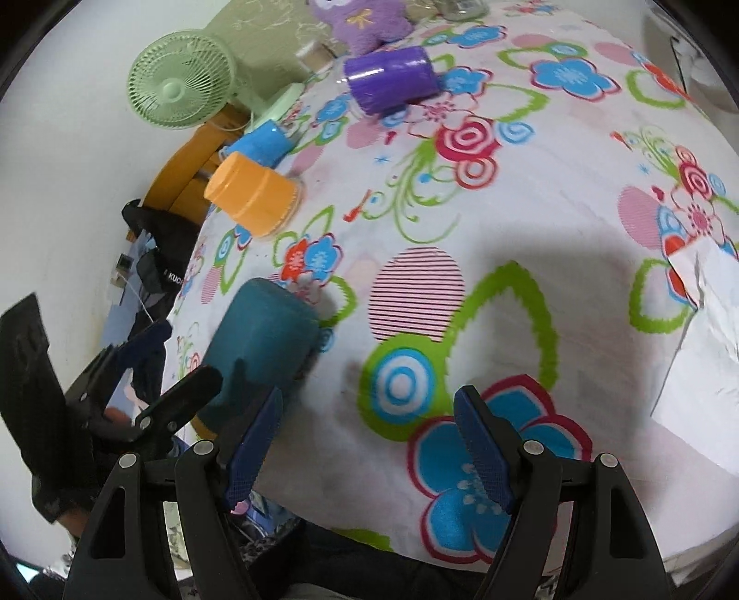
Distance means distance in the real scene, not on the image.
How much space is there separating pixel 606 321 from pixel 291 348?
0.535ft

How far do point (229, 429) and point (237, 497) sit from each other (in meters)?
0.024

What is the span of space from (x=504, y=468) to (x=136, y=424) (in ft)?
0.497

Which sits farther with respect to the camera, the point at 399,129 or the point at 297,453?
the point at 399,129

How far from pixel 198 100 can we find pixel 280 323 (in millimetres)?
486

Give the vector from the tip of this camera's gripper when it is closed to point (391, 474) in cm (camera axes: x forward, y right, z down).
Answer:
(0.0, 1.1, 4.5)

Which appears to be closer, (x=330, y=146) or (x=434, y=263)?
(x=434, y=263)

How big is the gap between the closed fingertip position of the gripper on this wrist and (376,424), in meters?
0.026

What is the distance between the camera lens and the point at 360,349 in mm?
165

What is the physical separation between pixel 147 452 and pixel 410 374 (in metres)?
0.137

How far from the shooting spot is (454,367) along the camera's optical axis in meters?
0.130

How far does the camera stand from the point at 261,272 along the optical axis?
0.259m

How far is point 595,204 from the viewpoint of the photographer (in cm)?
10.4

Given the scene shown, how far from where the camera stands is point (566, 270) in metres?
0.109

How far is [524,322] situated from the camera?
116 mm

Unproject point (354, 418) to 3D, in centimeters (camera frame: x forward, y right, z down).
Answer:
(15.2, -0.7, 5.8)

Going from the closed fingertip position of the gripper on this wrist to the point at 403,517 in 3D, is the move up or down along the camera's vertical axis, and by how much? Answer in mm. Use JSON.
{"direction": "down", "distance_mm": 66}

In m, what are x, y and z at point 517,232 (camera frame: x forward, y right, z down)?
(0.129, 0.078, -0.043)

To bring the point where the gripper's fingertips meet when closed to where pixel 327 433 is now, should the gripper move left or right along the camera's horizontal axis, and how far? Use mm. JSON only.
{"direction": "left", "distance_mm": 25}

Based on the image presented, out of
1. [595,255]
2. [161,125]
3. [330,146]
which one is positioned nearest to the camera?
[595,255]

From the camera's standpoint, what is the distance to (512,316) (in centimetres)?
12.0

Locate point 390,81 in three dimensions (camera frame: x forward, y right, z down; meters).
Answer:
(0.179, 0.019, -0.198)

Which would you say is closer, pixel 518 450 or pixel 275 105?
pixel 518 450

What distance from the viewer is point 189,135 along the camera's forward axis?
1.898 ft

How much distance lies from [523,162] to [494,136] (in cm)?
3.4

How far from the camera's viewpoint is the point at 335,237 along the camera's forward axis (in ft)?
0.685

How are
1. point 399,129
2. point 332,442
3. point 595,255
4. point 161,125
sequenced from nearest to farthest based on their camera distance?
point 595,255, point 332,442, point 399,129, point 161,125
